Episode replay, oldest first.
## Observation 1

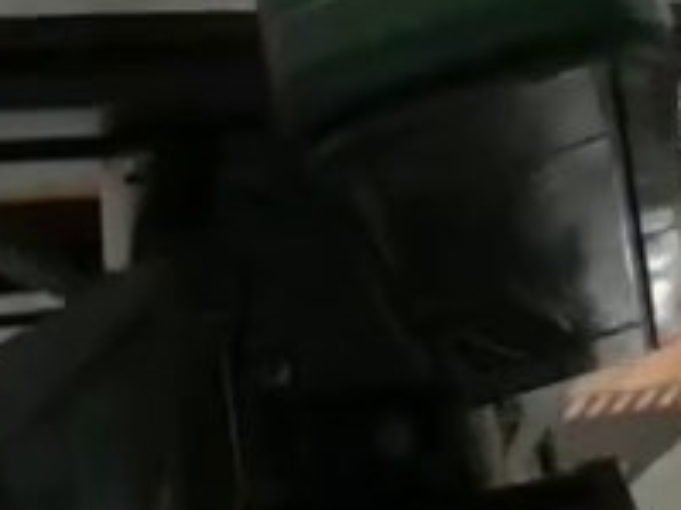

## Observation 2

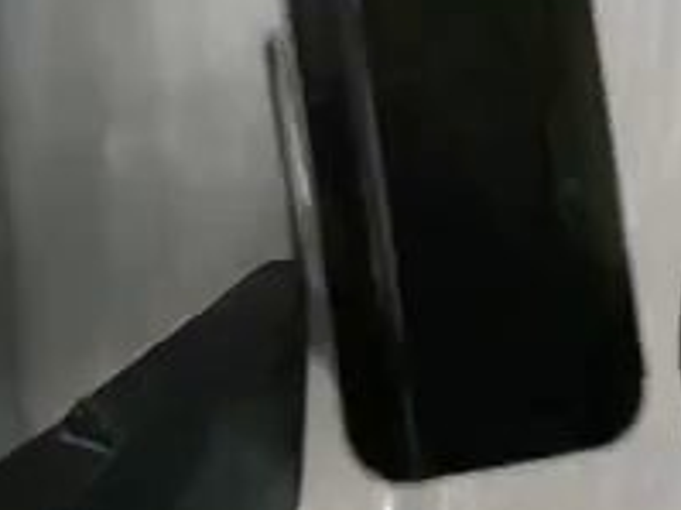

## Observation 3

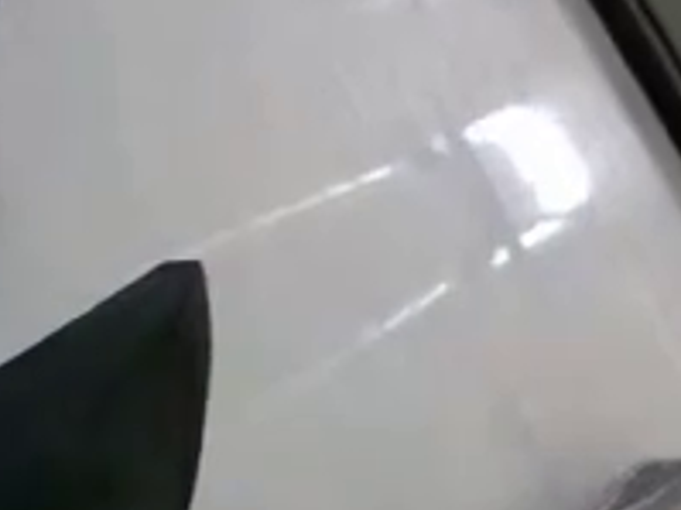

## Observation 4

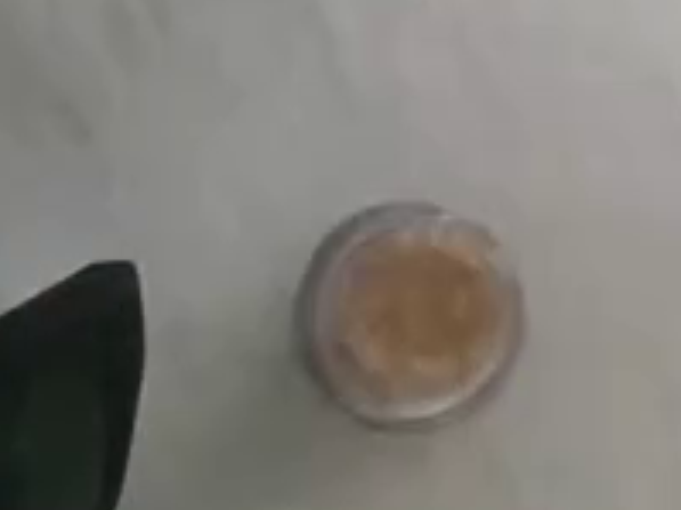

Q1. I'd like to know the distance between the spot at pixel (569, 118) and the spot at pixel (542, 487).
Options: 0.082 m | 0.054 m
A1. 0.082 m

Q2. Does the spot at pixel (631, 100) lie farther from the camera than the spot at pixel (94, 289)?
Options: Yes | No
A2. Yes

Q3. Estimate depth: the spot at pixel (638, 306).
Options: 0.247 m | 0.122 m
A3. 0.247 m

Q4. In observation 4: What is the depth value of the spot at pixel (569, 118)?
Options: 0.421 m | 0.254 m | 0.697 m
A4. 0.254 m

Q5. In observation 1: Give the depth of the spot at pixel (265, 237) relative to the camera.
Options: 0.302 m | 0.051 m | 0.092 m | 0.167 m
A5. 0.167 m

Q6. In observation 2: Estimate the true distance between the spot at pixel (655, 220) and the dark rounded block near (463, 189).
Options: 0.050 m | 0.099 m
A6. 0.099 m

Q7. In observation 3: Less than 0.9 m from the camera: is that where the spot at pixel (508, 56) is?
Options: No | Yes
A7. Yes

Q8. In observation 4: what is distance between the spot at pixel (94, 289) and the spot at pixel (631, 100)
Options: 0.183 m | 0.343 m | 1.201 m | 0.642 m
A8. 0.183 m

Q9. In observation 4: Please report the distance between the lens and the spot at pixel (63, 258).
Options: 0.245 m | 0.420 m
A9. 0.245 m

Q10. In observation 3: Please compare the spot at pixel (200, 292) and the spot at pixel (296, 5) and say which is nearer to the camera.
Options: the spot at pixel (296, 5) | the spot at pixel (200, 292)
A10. the spot at pixel (200, 292)

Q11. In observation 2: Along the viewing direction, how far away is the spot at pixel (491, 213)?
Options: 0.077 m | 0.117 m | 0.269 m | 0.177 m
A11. 0.117 m

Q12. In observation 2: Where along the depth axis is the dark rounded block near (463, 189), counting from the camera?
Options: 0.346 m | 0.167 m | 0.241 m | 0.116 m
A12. 0.116 m

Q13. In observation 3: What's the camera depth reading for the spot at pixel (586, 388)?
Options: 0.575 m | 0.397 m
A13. 0.397 m

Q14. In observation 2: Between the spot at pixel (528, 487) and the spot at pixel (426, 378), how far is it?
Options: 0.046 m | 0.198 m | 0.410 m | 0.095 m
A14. 0.095 m

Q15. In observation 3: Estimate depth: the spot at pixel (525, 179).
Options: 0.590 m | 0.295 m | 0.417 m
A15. 0.417 m

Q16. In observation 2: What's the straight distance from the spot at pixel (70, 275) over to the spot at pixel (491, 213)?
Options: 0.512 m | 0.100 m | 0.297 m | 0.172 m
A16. 0.100 m

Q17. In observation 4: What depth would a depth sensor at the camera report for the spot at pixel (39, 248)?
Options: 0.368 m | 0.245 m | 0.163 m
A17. 0.245 m

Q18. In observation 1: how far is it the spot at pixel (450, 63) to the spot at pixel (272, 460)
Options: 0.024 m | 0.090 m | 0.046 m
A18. 0.090 m

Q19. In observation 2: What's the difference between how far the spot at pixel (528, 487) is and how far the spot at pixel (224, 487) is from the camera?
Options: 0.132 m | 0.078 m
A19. 0.132 m

